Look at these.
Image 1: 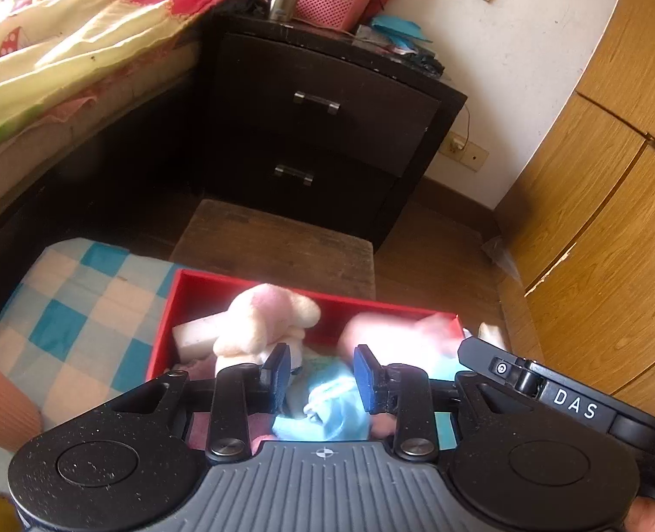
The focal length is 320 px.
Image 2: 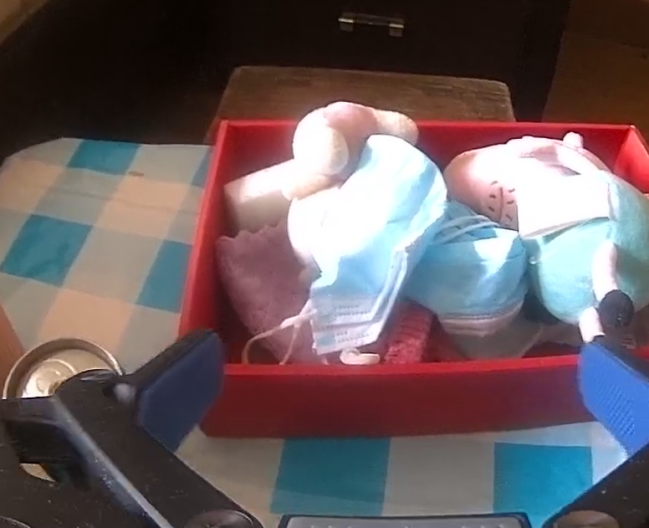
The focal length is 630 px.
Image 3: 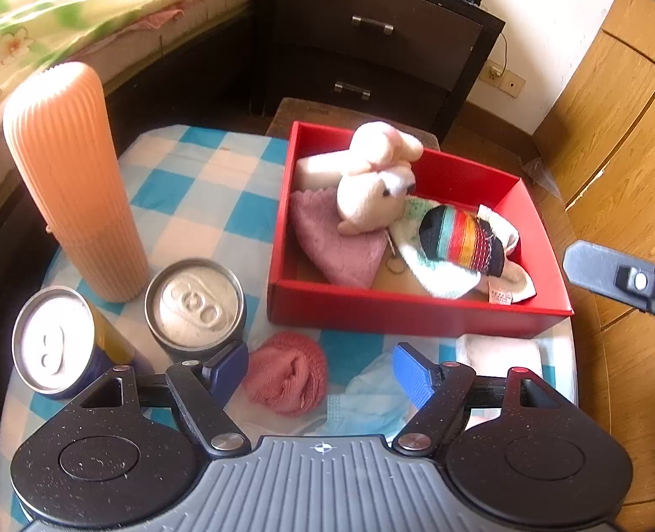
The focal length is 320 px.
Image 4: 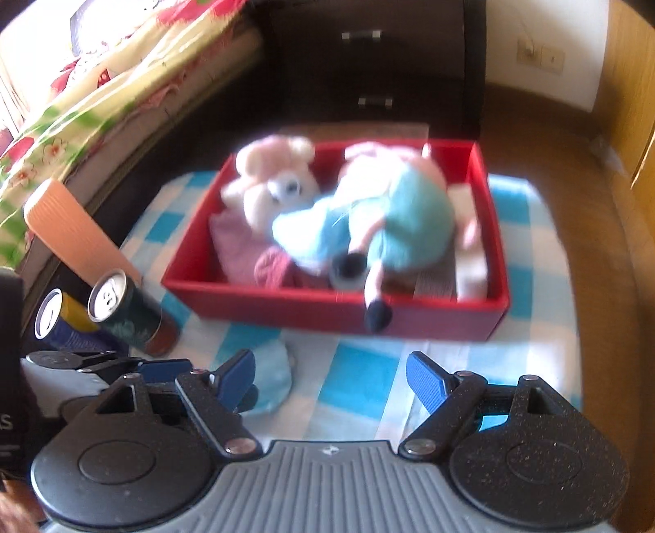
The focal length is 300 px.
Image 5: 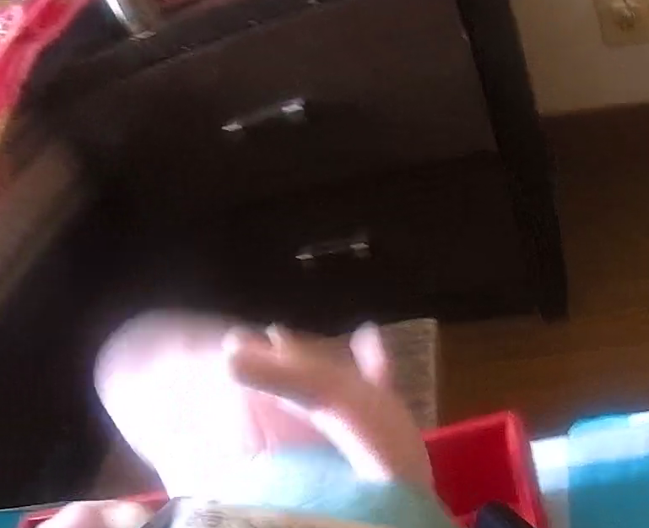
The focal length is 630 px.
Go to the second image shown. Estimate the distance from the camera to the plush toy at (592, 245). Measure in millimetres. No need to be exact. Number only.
263
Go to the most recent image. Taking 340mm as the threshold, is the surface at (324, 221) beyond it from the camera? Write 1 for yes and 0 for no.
1
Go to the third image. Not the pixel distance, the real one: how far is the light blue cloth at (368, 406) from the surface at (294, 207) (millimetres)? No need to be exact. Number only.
167
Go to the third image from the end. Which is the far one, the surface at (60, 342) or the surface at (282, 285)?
surface at (282, 285)
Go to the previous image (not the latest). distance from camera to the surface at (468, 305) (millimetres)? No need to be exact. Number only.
183
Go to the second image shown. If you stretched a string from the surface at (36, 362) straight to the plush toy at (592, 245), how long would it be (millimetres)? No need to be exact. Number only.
250
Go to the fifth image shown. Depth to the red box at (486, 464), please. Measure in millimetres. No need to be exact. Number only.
272
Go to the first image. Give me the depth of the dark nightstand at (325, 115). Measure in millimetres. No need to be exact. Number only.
607
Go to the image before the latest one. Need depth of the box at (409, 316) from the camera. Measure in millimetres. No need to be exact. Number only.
209
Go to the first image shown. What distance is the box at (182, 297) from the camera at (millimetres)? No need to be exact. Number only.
256
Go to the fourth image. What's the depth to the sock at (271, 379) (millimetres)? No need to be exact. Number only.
241
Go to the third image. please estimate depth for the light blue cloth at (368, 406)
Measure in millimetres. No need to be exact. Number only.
213
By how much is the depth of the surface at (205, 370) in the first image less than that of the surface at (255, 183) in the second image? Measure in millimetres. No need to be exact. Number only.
134
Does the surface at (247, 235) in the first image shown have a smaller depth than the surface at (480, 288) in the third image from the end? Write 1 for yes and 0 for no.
0
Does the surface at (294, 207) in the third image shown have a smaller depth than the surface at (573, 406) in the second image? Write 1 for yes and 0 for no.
1
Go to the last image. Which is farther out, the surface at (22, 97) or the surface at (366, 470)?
surface at (22, 97)
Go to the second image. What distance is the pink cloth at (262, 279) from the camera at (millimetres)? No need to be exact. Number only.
351
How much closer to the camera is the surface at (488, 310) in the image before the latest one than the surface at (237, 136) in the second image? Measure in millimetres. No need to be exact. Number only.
214
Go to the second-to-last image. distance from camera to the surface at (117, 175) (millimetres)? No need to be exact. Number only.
406
